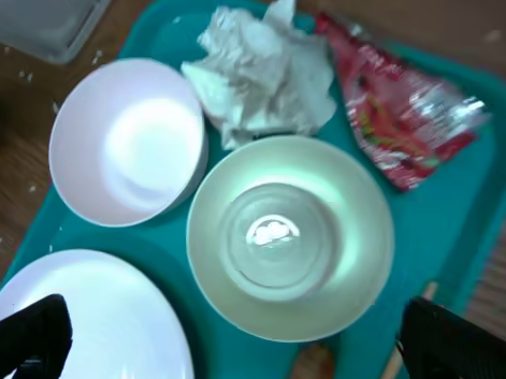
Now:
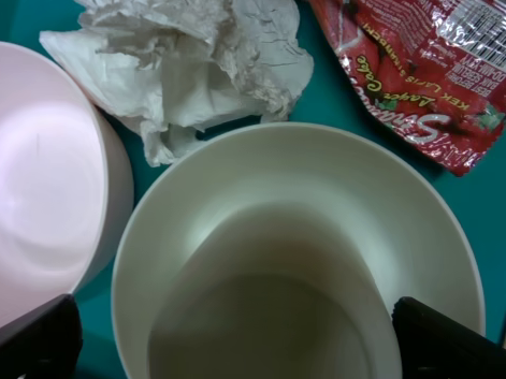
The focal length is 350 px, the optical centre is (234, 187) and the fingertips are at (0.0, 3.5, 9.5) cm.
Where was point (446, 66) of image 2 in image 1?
[414, 126]
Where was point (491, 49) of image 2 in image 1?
[443, 123]
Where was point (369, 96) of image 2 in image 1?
[363, 134]
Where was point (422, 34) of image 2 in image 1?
[403, 105]
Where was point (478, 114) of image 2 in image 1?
[425, 158]
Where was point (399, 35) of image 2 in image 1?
[389, 102]
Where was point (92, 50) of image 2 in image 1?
[209, 79]
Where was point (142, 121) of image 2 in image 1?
[224, 122]
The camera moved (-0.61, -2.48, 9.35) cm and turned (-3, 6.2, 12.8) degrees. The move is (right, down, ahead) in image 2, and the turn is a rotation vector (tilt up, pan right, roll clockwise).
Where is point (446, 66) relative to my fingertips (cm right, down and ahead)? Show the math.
In image 1: (414, 126)
Lens distortion: small
Corrected for the turn = (414, 126) rotated by (3, -6.2, -12.8) degrees = (352, 77)
Disparity in x = 352 - 446 = -94 px
Pixels from centre = 352 - 234 = 118 px
Depth = (focal length * move right - pixels from centre * move ahead) / disparity = (350 * (-0.61) - 118 * 9.35) / (-94) = (-213.5 - 1103.3) / (-94) = -1316.8 / (-94) = 14.0 cm
Right of the camera = (x - centre x) * depth / focal length = (446 - 234) * 14.0 / 350 = 8.5 cm
Down from the camera = (y - centre y) * depth / focal length = (66 - 187) * 14.0 / 350 = -4.8 cm
Offset = (right, down, depth) - fingertips = (8.5, -4.8, 14.0) - (0.0, 3.5, 9.5) = (8.5, -8.3, 4.5) cm
Between the fingers? no
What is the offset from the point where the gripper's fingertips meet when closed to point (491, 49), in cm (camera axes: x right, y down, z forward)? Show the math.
In image 1: (443, 123)
Lens distortion: small
Corrected for the turn = (443, 123) rotated by (3, -6.2, -12.8) degrees = (377, 69)
Disparity in x = 377 - 491 = -114 px
Pixels from centre = 377 - 234 = 143 px
Depth = (focal length * move right - pixels from centre * move ahead) / disparity = (350 * (-0.61) - 143 * 9.35) / (-114) = (-213.5 - 1337.05) / (-114) = -1550.55 / (-114) = 13.6 cm
Right of the camera = (x - centre x) * depth / focal length = (491 - 234) * 13.6 / 350 = 10.0 cm
Down from the camera = (y - centre y) * depth / focal length = (49 - 187) * 13.6 / 350 = -5.4 cm
Offset = (right, down, depth) - fingertips = (10.0, -5.4, 13.6) - (0.0, 3.5, 9.5) = (10.0, -8.9, 4.1) cm
Between the fingers? no
